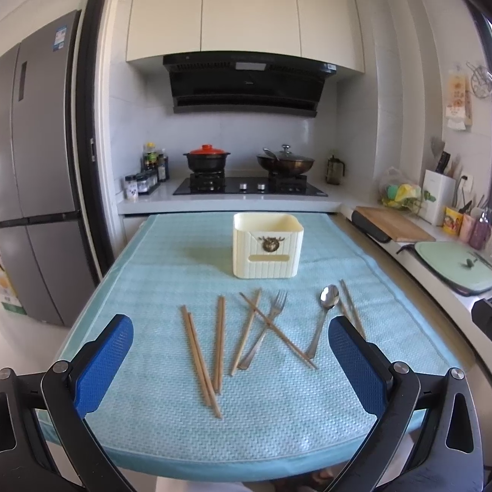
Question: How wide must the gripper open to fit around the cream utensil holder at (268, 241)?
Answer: approximately 15.6 cm

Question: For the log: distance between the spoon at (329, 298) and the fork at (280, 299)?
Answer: approximately 10.7 cm

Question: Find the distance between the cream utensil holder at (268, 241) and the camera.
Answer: approximately 50.8 cm

